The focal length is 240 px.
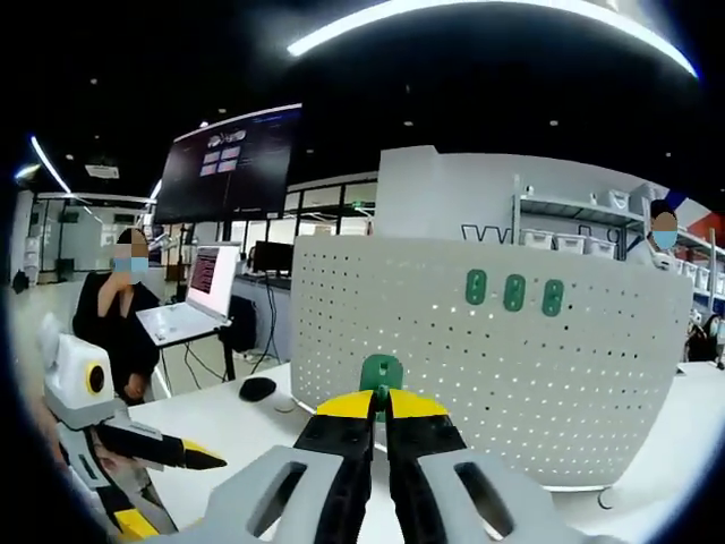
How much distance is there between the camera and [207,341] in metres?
2.294

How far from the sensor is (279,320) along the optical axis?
2273 mm

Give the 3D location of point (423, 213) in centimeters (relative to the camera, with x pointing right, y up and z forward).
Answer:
(55.9, 77.7, 278.1)

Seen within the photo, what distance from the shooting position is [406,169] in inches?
112.81

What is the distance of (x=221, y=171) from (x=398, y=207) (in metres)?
2.529

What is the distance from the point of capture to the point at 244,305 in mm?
2290

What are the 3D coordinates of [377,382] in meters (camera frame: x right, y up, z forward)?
(0.001, -0.061, 0.130)

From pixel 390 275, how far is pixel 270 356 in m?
2.352

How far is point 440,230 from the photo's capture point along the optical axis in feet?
8.866

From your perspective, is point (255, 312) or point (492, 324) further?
point (255, 312)

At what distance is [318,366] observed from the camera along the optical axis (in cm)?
43.2

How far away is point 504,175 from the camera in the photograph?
2342mm

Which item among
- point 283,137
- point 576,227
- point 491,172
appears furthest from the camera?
point 491,172

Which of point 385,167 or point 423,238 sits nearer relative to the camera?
point 423,238

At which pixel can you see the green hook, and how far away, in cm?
(381, 372), 13.4 cm

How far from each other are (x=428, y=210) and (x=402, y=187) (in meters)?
0.467

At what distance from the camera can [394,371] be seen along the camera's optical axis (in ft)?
0.449

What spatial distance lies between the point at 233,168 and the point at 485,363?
753mm
